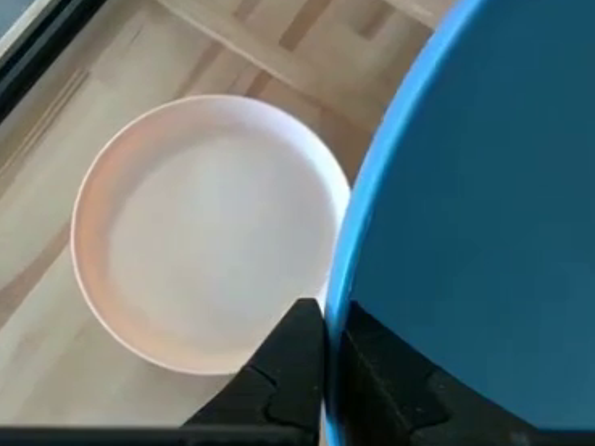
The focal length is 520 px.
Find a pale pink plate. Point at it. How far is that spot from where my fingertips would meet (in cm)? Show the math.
Where the fingertips would meet: at (332, 326), depth ≈ 11.0 cm
Pale pink plate: at (213, 197), depth ≈ 36.5 cm
Forward = object depth - fingertip depth = 36.5 - 11.0 = 25.5 cm
Right of the fingertips ≈ -5.9 cm
Down from the fingertips ≈ -4.5 cm
Total distance = √(forward² + right² + down²) = √(25.5² + (-5.9)² + (-4.5)²) = 26.6 cm
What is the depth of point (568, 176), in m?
0.124
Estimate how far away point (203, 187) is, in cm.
36.6
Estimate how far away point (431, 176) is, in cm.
10.9
